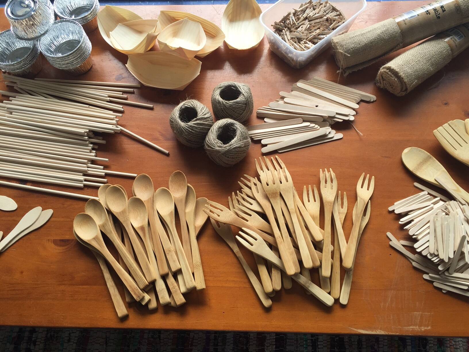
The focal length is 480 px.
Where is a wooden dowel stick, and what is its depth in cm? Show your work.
Pixel: (90, 82)
Opposite edges: (35, 79), (140, 86)
Size in pixels = sqrt((140 - 35)^2 + (86 - 79)^2) = 105 px
Physical size: about 20.0 cm
Distance from the camera = focal length * physical size / size in pixels = 480 * 20.0 / 105 = 91.4 cm
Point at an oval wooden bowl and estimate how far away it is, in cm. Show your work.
Pixel: (163, 70)
Opposite edges: (126, 65), (198, 74)
Size in pixels = sqrt((198 - 126)^2 + (74 - 65)^2) = 73 px
Physical size: about 14.0 cm
Distance from the camera = focal length * physical size / size in pixels = 480 * 14.0 / 73 = 92.1 cm
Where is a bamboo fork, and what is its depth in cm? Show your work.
Pixel: (274, 202)
Opposite edges: (255, 160), (295, 273)
Size in pixels = sqrt((295 - 255)^2 + (273 - 160)^2) = 120 px
Physical size: about 19.6 cm
Distance from the camera = focal length * physical size / size in pixels = 480 * 19.6 / 120 = 78.4 cm
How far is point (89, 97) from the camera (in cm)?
91.1
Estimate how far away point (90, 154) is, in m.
0.86
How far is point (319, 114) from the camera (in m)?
0.87
